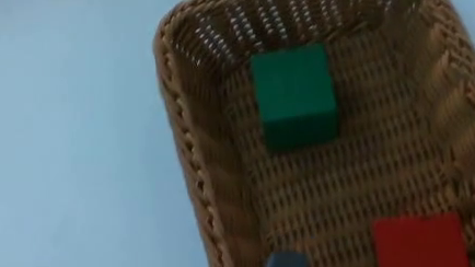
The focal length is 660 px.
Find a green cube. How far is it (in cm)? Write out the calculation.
Position in the image: (294, 95)
Edge pixels: (285, 49), (306, 146)
Span in pixels = sqrt((306 - 285)^2 + (146 - 49)^2) = 99 px
Real span ≈ 6.8 cm
Distance from the camera = focal length * real span / span in pixels = 660 * 6.8 / 99 = 45.3 cm
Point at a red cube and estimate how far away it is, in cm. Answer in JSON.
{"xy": [424, 263], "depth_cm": 36.7}
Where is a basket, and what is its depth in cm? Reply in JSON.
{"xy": [186, 106], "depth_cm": 42.1}
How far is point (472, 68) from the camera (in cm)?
41.0
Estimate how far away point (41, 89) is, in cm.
50.7
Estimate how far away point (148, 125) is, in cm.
48.7
